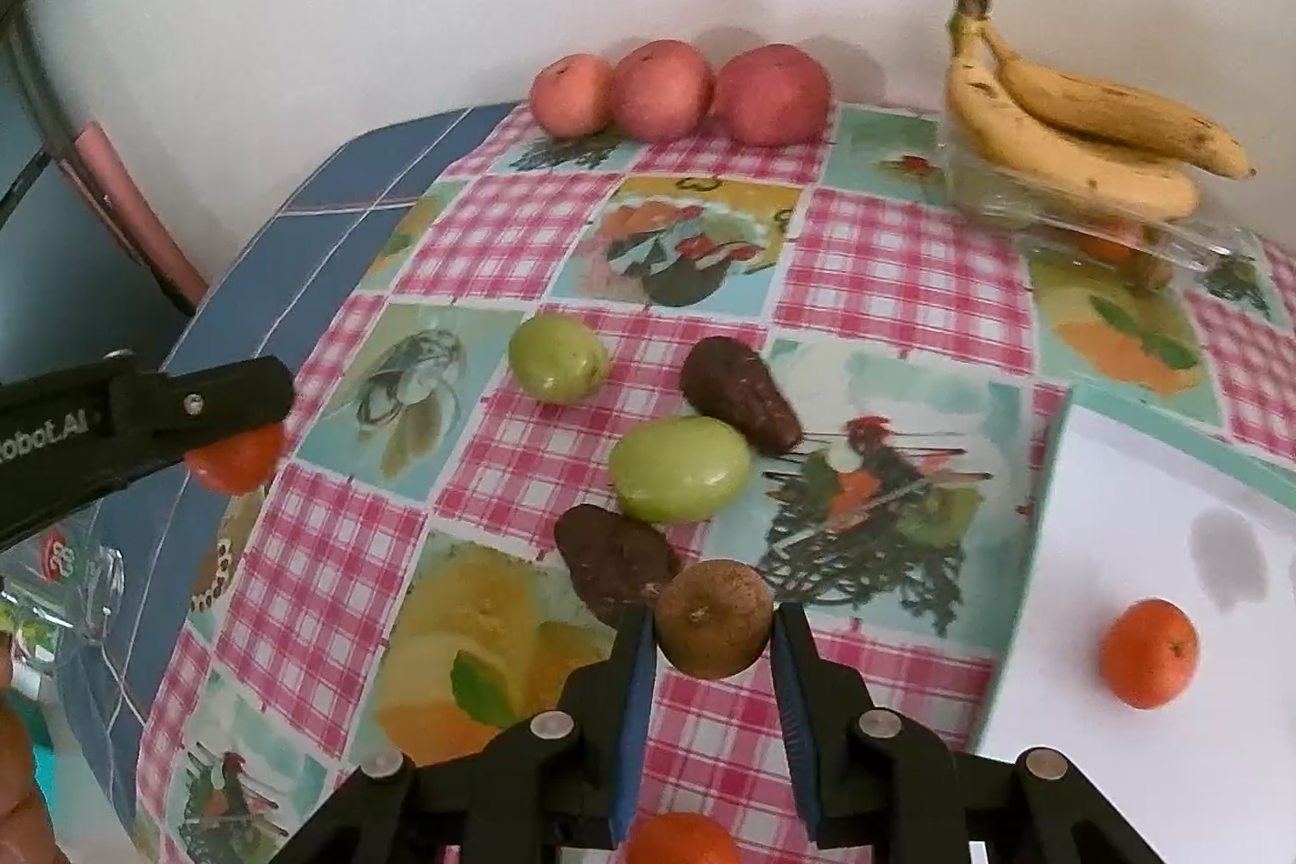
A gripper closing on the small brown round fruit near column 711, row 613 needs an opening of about 1 inch.
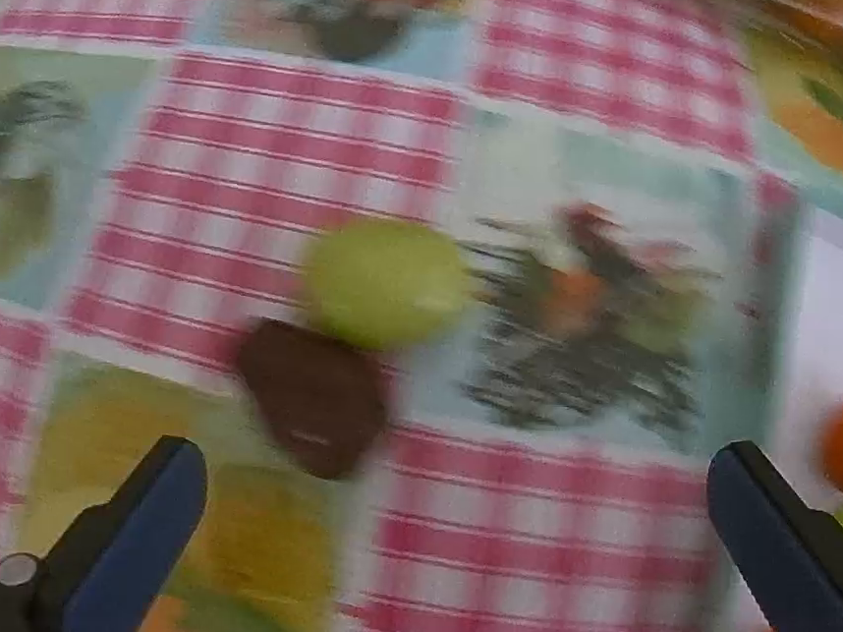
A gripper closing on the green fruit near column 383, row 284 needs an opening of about 2 inches.
